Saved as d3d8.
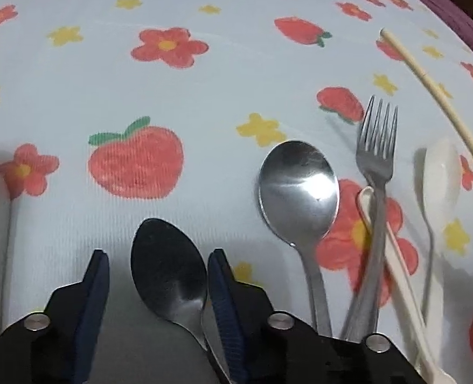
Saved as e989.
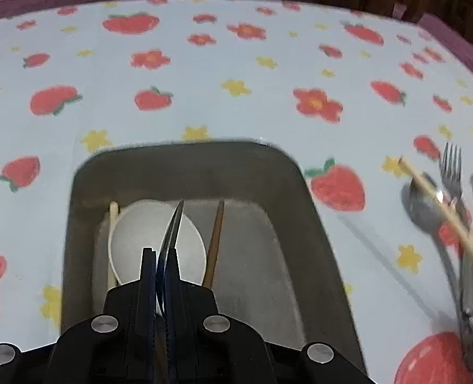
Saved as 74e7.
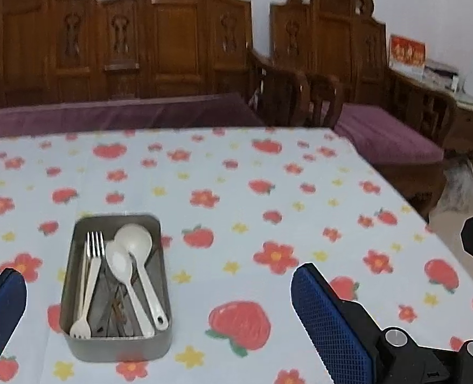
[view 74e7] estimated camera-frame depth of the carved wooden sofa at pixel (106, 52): 50 inches
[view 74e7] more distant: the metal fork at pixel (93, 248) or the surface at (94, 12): the surface at (94, 12)
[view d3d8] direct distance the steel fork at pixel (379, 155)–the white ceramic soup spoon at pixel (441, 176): 2 inches
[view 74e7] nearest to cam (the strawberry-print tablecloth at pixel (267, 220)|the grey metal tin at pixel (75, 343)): the grey metal tin
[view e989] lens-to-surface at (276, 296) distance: 8 inches
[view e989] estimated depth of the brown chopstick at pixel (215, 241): 8 inches
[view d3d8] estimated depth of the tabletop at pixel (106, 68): 8 inches
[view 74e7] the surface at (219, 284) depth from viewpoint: 18 inches
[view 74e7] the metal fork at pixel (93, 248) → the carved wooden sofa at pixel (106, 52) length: 45 inches
